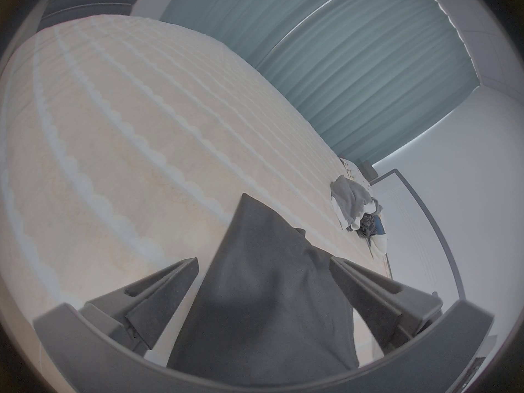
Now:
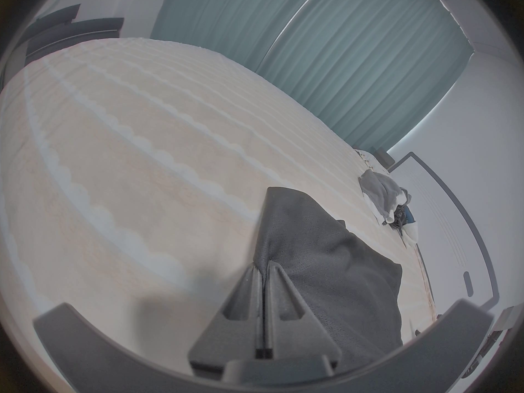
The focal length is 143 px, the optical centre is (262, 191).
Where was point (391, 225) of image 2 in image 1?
[357, 232]
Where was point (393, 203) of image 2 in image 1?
[359, 210]
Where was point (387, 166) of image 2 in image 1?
[370, 179]
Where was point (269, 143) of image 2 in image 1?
[233, 132]
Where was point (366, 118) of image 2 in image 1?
[356, 130]
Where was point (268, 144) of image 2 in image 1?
[231, 133]
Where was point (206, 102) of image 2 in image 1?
[183, 89]
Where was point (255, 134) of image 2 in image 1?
[222, 122]
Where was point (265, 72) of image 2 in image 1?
[265, 70]
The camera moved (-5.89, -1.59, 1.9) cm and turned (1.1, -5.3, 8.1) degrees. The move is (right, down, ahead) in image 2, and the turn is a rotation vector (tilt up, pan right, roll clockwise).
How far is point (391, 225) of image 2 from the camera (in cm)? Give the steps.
Same point in image 1: (357, 232)
Lens distortion: too large to triangulate
Depth ≈ 45.7 cm
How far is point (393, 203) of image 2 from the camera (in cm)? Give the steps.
Same point in image 1: (359, 210)
Lens distortion: too large to triangulate
Depth ≈ 36.5 cm
